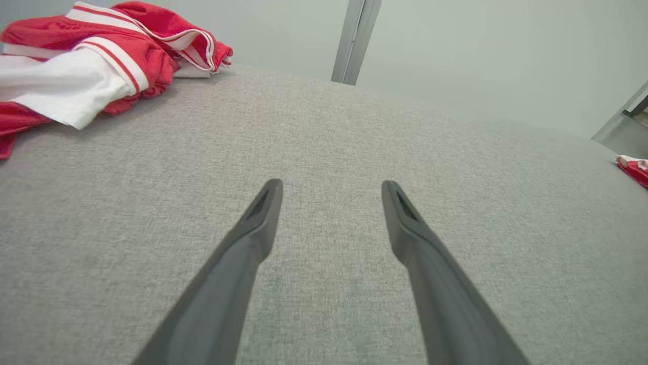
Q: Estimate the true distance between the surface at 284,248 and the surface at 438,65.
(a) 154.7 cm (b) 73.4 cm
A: b
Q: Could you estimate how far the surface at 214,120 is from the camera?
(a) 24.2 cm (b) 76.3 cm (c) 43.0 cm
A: a
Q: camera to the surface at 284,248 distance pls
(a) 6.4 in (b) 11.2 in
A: a
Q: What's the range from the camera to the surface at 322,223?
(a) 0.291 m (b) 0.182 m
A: b
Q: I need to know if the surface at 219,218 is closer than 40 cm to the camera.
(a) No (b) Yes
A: b
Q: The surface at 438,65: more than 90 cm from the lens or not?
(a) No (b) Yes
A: a
